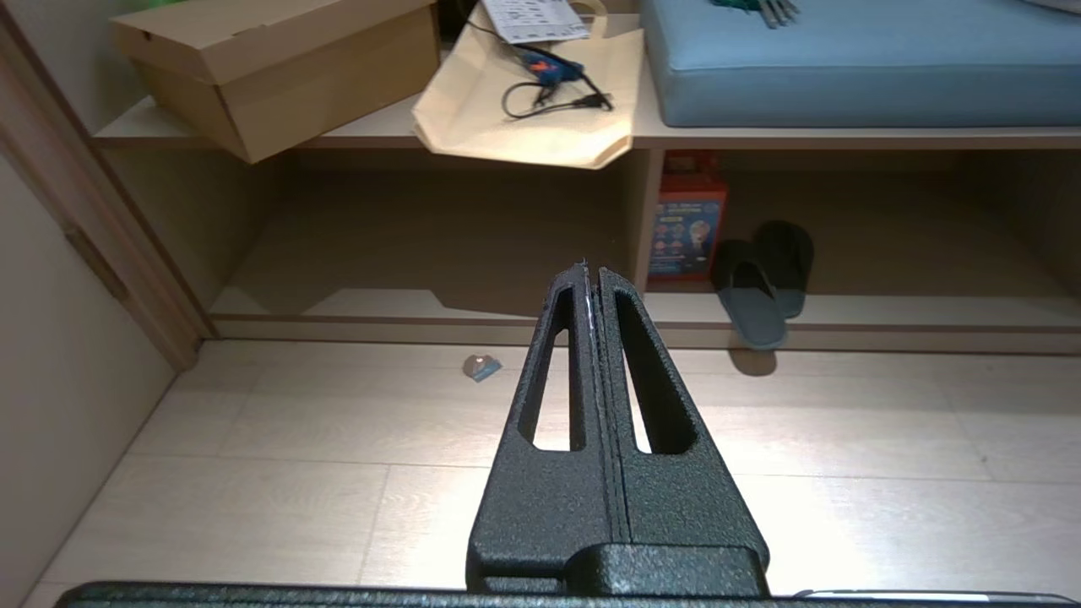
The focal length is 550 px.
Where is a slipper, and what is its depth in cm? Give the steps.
Position in the image: (741, 284)
Edge pixels: (724, 306), (770, 285)
Span in the image = sqrt((770 - 724)^2 + (306 - 285)^2) = 51 px
Real span ≈ 9.0 cm
Distance from the camera = focal length * real span / span in the image = 550 * 9.0 / 51 = 97.1 cm
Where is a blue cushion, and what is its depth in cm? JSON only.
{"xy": [880, 62], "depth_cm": 69.1}
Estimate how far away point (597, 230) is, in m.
1.162
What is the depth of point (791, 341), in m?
1.008
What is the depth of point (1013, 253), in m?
1.079
